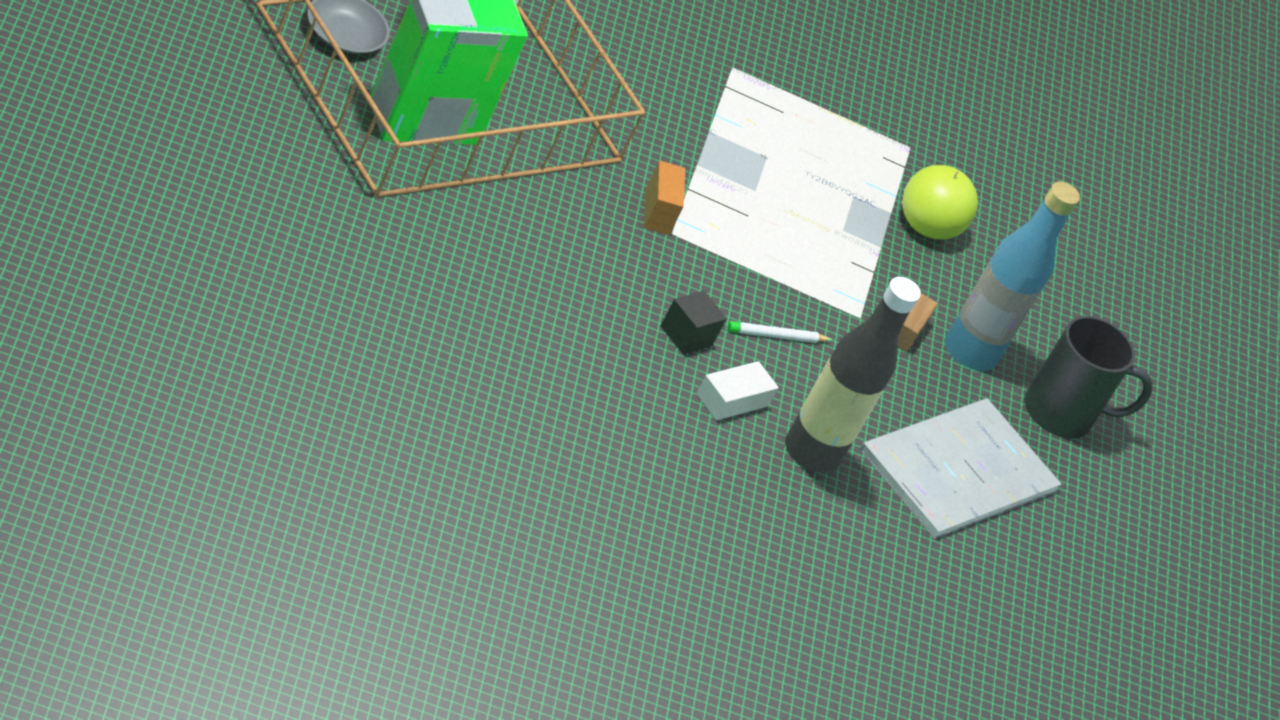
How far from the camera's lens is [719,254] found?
12.752 feet

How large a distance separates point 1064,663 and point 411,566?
0.656 m

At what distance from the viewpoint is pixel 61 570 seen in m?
3.295

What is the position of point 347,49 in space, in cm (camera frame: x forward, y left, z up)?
(387.3, 29.6, 31.4)

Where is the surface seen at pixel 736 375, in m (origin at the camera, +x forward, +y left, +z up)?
(3.727, -0.094, -0.015)

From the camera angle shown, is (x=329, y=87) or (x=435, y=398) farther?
(x=329, y=87)

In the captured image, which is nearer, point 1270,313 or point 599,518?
point 599,518

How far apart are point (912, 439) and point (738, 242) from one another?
291mm

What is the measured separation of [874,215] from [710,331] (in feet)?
1.100

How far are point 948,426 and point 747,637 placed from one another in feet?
1.312

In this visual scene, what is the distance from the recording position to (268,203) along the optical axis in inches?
145.78

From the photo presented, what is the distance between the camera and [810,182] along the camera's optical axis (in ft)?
13.182

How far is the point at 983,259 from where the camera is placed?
403.2 cm

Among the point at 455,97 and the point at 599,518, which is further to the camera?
the point at 455,97

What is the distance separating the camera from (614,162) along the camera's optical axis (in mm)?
3924

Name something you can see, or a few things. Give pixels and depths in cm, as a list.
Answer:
- mug (1084, 378): 382.3 cm

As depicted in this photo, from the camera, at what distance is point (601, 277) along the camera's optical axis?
3.800 m

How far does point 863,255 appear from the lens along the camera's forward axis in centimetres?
396.7
